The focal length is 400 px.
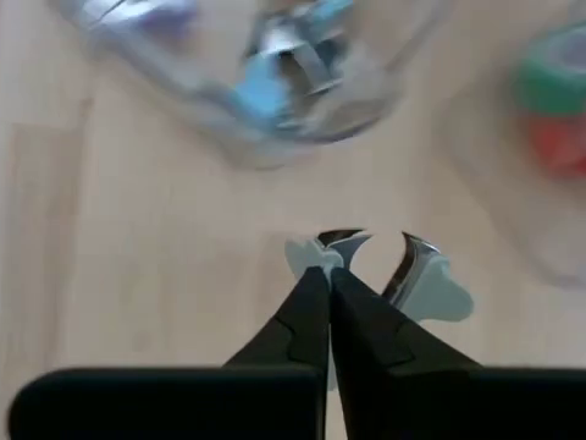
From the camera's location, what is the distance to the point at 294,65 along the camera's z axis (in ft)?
0.739

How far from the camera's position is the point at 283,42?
0.736 feet

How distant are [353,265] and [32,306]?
0.166 m

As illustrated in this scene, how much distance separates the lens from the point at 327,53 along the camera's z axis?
0.755 ft

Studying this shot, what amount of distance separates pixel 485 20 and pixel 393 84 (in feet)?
0.260

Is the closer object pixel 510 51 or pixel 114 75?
pixel 114 75

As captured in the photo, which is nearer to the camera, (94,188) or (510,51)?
(94,188)

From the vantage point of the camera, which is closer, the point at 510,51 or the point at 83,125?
the point at 83,125

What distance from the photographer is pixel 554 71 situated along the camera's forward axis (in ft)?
0.725

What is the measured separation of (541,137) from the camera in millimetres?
248

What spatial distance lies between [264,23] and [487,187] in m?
0.167

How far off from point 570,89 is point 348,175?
129 mm

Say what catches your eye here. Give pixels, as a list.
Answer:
- staple remover (393, 275)

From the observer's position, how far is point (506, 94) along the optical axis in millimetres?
253

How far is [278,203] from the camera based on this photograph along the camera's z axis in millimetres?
220

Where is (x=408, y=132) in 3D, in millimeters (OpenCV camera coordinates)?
(70, -53, 241)

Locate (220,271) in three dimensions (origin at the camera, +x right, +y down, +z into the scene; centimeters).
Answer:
(-3.8, 2.8, 21.0)

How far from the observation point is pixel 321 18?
0.225 metres
